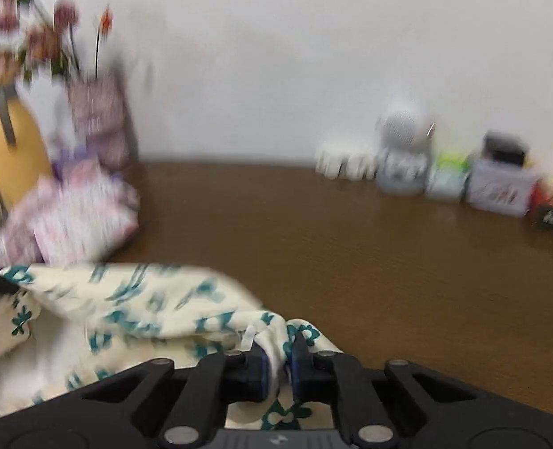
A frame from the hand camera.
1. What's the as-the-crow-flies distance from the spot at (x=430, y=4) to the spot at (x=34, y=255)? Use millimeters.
around 666 millimeters
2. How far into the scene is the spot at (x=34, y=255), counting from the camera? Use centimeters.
around 37.8 centimeters
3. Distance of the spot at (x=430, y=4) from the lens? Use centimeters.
around 36.8 centimeters
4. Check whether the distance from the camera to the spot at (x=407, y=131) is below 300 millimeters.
no
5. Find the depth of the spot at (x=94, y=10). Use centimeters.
around 61.5 centimeters
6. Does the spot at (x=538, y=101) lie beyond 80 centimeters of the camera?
no
